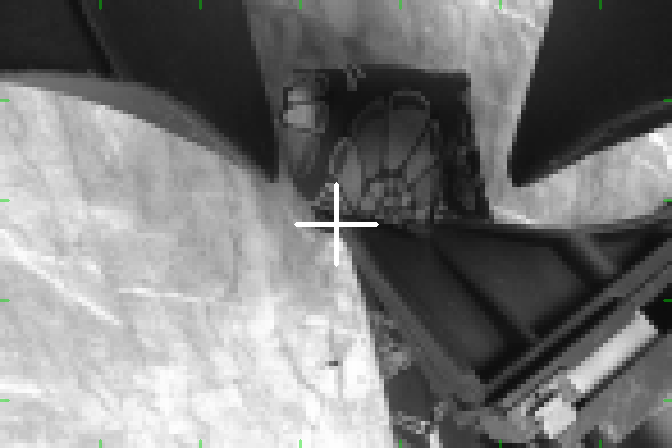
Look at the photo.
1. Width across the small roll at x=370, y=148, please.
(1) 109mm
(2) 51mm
(2)
